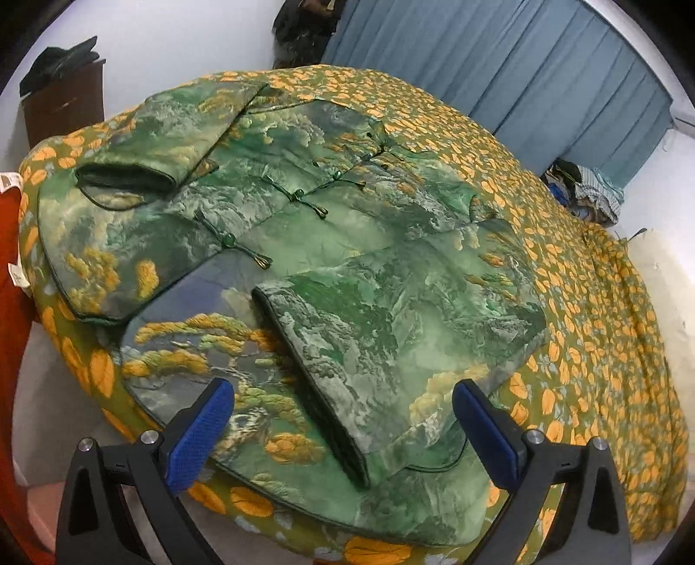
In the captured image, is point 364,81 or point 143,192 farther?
point 364,81

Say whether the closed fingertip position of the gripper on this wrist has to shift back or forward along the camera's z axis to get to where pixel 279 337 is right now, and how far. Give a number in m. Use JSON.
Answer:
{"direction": "forward", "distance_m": 0.033}

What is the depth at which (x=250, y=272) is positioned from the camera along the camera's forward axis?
18.1 cm

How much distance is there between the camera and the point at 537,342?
0.206m

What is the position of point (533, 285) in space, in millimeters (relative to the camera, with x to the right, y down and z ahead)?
(219, -16, 248)

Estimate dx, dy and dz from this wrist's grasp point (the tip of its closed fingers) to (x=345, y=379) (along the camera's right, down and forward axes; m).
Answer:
(0.001, 0.007, 0.013)

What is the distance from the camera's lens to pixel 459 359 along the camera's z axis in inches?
7.12

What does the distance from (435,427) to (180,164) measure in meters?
0.302

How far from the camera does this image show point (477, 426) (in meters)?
0.089

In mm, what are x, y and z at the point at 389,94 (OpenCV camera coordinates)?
(185, -802, 811)

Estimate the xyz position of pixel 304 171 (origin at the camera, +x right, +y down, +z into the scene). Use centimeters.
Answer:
(-4.4, -15.0, 28.7)

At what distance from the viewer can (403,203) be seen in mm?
319

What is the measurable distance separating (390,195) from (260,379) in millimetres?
273

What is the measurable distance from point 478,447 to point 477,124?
1.644m

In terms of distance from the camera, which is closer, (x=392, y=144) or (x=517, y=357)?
(x=517, y=357)

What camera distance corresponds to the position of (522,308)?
220mm

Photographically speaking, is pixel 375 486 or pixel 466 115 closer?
pixel 375 486

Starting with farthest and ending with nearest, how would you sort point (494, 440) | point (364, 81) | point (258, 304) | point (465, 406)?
1. point (364, 81)
2. point (258, 304)
3. point (465, 406)
4. point (494, 440)

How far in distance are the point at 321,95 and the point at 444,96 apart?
177.1 centimetres

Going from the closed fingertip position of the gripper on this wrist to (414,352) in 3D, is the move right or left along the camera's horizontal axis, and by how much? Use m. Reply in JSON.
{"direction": "right", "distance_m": 0.047}

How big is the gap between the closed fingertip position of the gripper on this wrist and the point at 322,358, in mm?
19

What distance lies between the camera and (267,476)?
0.113m

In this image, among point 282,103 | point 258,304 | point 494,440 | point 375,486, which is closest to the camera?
point 494,440

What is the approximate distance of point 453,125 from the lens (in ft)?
3.007

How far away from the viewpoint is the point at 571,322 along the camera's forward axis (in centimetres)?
42.9

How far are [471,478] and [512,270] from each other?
222 millimetres

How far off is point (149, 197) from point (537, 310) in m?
0.391
